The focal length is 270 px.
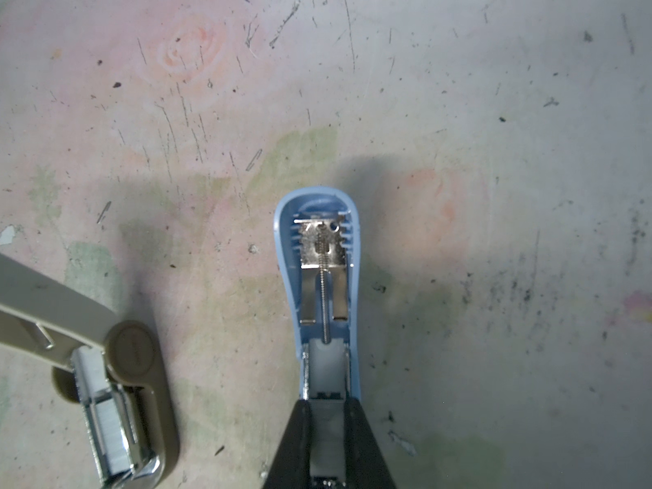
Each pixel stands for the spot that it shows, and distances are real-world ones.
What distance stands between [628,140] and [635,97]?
0.018 m

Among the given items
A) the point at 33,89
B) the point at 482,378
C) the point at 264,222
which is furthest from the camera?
the point at 33,89

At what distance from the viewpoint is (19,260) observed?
0.489 ft

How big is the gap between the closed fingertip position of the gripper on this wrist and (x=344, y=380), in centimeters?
1.3

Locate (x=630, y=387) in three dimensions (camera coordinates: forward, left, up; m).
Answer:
(0.100, -0.111, -0.049)

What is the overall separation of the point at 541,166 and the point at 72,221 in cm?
23.0

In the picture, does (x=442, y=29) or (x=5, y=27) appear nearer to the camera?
(x=442, y=29)

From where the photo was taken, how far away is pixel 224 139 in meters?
0.142

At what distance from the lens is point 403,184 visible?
0.124 m

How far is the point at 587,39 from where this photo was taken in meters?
0.124

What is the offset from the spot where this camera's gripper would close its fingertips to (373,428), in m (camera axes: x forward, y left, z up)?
(0.017, -0.021, -0.015)

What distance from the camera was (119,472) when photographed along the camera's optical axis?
4.15 inches

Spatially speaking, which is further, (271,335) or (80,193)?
(80,193)

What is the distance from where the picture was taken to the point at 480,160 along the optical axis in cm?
12.1

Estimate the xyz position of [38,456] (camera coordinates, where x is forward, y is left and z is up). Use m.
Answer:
(0.129, 0.141, -0.097)

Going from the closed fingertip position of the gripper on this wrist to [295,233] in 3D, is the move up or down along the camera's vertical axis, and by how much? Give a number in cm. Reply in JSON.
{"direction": "up", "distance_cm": 5.8}

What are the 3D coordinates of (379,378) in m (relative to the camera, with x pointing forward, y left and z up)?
(0.112, -0.022, -0.052)

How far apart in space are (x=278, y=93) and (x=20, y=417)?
0.200 metres

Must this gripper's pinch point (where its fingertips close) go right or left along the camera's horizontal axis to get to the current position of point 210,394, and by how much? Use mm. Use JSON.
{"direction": "left", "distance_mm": 50}

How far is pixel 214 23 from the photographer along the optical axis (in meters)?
0.155

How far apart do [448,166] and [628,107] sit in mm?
73

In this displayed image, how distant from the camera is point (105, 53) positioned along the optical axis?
16.4 centimetres

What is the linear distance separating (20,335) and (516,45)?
0.229m

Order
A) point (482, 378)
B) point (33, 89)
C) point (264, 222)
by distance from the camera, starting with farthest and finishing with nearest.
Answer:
point (33, 89)
point (264, 222)
point (482, 378)

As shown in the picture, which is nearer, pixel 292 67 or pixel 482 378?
pixel 482 378

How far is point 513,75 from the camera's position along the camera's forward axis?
0.126 m

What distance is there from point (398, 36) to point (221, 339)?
159mm
